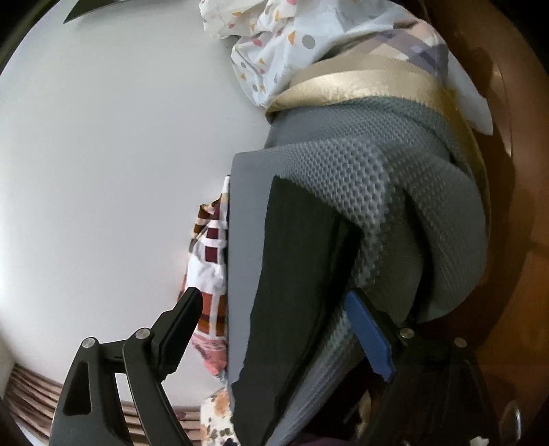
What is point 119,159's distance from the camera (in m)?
0.582

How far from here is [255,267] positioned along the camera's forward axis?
13.22 inches

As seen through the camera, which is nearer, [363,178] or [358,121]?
[363,178]

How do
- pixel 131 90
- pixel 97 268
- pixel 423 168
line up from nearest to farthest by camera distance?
pixel 423 168
pixel 131 90
pixel 97 268

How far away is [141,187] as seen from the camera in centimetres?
64.4

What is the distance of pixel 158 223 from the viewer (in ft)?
2.300

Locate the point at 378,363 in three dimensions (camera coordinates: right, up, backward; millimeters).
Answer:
(42, -52, -65)

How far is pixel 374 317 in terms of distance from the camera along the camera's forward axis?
0.262 ft

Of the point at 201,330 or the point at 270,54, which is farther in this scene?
the point at 201,330

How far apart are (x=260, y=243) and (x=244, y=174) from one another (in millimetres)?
193

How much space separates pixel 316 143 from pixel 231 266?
0.483 meters

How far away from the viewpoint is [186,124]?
0.628 metres

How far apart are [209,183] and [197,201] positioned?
0.080m

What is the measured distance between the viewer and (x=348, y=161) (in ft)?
0.406

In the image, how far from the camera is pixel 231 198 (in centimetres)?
59.7

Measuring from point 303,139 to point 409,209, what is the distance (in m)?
0.264

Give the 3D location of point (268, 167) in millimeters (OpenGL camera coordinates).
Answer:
(-7, 91, -279)

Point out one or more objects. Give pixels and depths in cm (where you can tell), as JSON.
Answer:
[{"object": "mattress", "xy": [347, 161], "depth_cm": 12.5}, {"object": "pants", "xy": [292, 268]}, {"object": "pale wall", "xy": [103, 154], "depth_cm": 54.9}]
